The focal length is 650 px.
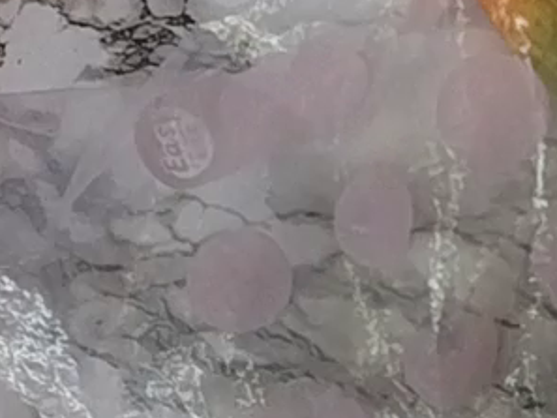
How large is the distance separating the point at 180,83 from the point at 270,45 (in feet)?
0.11

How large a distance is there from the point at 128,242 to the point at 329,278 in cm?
6.9

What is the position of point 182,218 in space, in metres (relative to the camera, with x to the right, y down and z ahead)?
(-0.029, 0.003, 0.198)

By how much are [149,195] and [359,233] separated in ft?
0.23

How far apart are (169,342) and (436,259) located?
83 mm

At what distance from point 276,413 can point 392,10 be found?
0.12 m

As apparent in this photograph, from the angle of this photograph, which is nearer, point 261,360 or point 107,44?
point 261,360

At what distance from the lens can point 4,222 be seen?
22.9cm

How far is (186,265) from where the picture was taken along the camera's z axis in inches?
7.63

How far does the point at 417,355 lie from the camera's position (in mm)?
161

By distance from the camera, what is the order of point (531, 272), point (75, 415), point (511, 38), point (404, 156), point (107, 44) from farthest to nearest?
point (107, 44) → point (75, 415) → point (404, 156) → point (531, 272) → point (511, 38)

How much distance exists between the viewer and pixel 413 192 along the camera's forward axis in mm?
172

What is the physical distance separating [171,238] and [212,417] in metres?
0.06

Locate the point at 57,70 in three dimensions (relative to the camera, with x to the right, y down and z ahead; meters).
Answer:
(-0.086, -0.053, 0.236)

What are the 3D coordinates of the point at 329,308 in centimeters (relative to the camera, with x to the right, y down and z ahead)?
(1.4, 2.7, 17.3)

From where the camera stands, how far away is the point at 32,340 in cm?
21.2

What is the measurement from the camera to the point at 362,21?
0.19 meters

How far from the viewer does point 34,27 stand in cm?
24.8

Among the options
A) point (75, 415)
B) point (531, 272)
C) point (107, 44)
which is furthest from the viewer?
point (107, 44)

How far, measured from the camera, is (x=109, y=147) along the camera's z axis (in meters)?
0.22

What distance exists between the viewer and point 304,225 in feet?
0.60

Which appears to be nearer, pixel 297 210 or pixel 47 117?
pixel 297 210

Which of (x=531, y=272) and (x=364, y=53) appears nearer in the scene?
(x=531, y=272)
